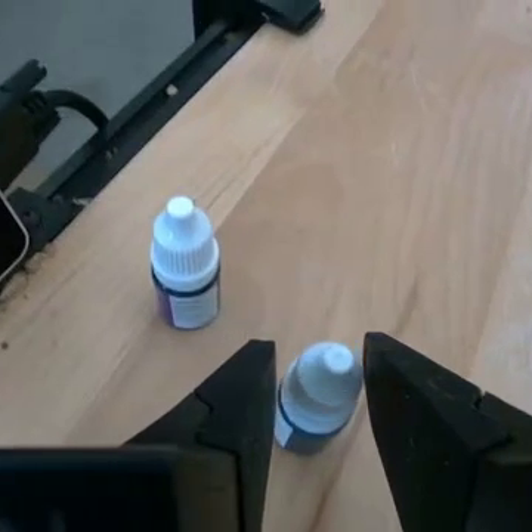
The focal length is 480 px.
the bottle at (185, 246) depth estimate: 11 centimeters
